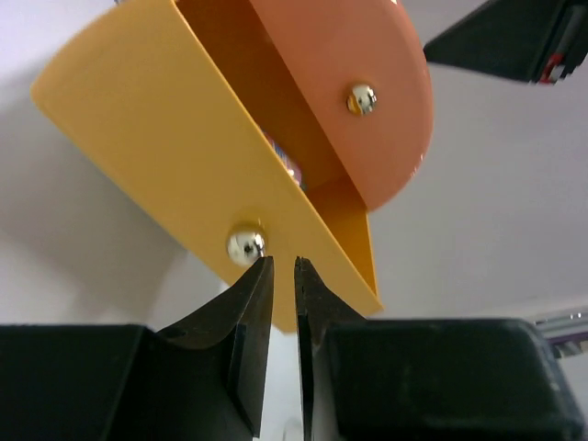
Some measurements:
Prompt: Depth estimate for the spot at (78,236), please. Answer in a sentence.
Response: The spot at (78,236) appears at a camera distance of 10 inches.

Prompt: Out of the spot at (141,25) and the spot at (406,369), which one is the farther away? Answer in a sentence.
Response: Between the spot at (141,25) and the spot at (406,369), the more distant from the lens is the spot at (141,25).

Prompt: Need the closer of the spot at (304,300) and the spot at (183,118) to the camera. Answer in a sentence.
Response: Of the spot at (304,300) and the spot at (183,118), the camera is closer to the spot at (304,300).

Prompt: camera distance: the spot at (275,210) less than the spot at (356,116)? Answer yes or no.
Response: Yes.

